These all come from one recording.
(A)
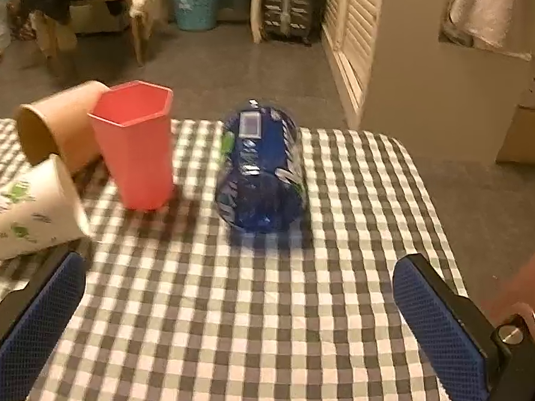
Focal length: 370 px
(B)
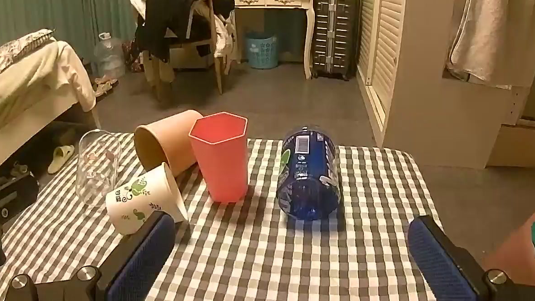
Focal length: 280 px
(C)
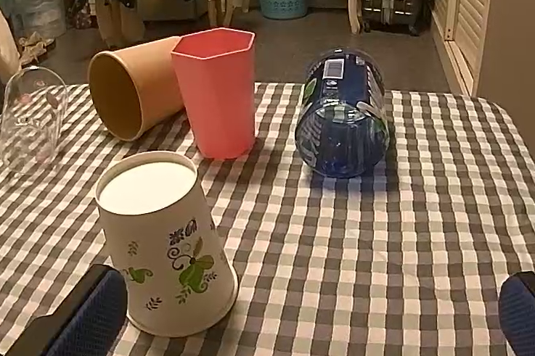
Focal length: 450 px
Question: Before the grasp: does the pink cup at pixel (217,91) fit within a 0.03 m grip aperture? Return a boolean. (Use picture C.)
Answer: False

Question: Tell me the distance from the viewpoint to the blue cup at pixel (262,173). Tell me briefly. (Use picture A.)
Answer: Maybe 0.254 m.

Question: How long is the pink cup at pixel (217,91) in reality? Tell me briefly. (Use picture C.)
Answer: around 0.108 m

